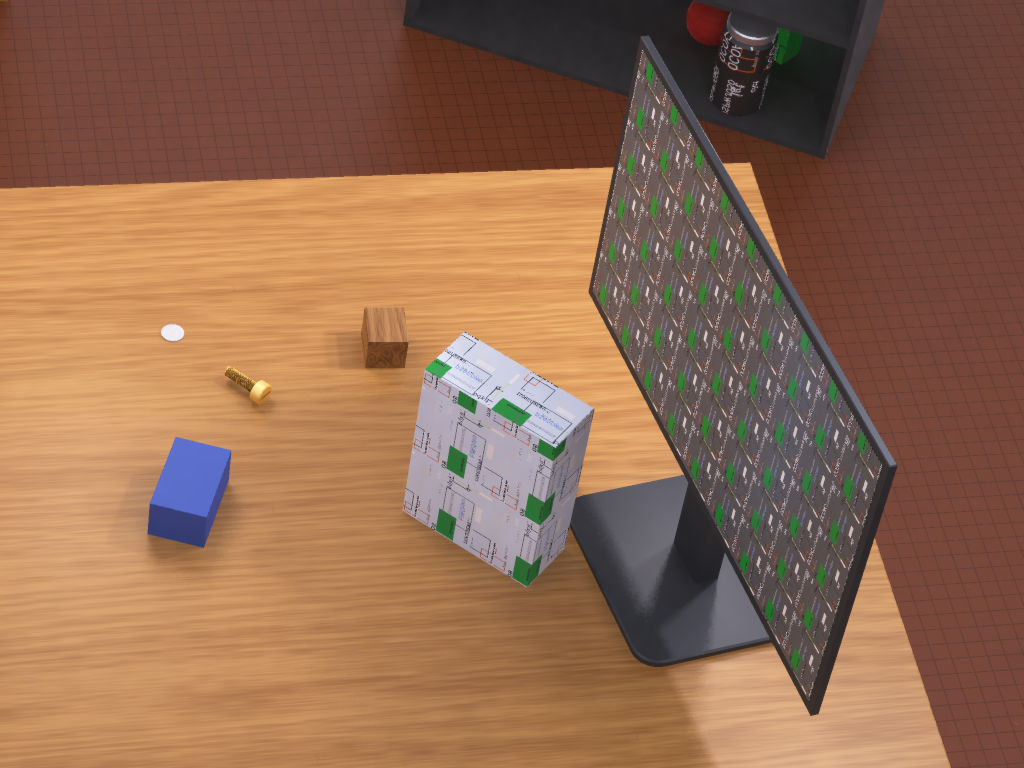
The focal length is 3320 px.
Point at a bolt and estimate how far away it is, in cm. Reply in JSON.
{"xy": [254, 388], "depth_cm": 335.4}
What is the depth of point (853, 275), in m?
4.68
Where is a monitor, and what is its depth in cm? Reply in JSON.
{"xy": [724, 417], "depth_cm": 309.4}
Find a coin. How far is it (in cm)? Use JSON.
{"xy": [172, 333], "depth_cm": 341.7}
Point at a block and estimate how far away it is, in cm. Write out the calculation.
Position in the image: (384, 337)
Opposite edges: (385, 308), (385, 367)
Span in pixels = 367 - 308 = 59 px
Physical span ≈ 6.1 cm
Depth = focal length · physical span / span in pixels = 3320 · 6.1 / 59 = 343.3 cm
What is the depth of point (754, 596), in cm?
310.3
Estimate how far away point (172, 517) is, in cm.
320.7
